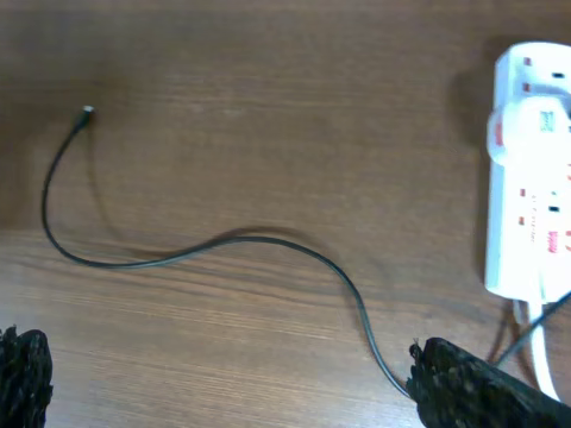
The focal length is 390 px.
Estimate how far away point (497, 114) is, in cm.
29.6
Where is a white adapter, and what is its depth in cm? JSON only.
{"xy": [546, 146], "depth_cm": 27.3}
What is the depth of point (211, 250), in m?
0.35
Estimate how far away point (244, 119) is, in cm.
36.2
